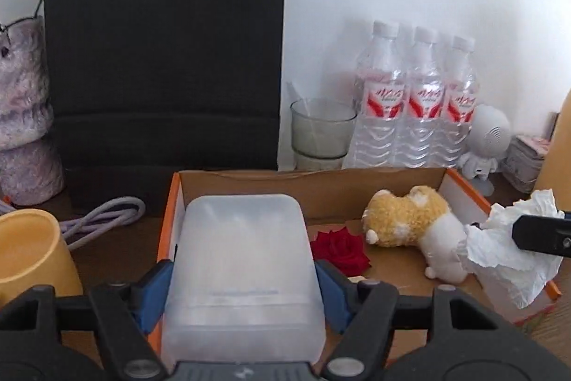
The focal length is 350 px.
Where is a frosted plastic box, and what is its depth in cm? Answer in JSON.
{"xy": [244, 297], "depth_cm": 12.1}
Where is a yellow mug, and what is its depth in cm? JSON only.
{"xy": [18, 251], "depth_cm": 28.8}
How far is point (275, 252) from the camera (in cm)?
14.3
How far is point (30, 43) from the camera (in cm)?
33.0
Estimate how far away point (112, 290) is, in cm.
9.4
